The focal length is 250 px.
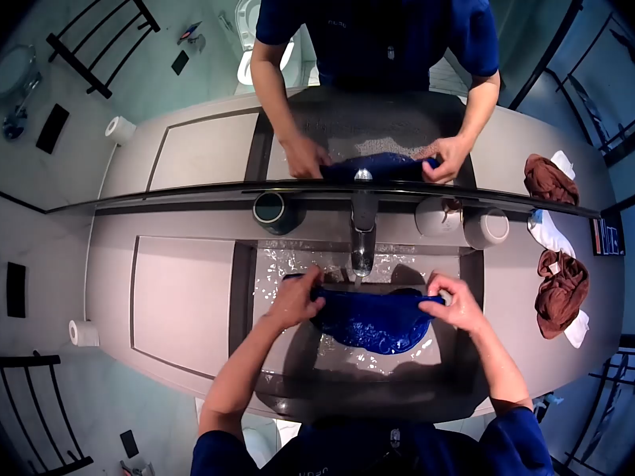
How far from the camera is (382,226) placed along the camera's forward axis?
20.44 inches

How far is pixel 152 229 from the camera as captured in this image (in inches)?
23.93

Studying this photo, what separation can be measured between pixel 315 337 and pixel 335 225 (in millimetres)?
314

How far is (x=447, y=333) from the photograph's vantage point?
585mm

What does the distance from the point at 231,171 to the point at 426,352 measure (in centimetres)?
74.8

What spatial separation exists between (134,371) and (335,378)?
569 mm

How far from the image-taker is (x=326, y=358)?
1.975ft

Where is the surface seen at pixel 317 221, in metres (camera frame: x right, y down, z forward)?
(0.000, -0.037, 0.536)

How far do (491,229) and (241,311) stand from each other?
0.665 m

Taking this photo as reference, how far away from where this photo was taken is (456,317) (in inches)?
13.60

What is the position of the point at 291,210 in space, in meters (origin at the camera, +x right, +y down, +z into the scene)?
(-0.055, -0.058, 0.513)

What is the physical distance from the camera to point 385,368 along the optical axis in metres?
0.585

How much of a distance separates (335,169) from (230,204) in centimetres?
30.4

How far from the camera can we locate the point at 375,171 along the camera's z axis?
2.120 feet

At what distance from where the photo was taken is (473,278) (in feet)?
1.660

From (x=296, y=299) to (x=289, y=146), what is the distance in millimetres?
302

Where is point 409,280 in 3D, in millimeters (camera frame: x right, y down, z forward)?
(246, 114, 615)

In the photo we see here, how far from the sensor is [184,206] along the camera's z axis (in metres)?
0.627
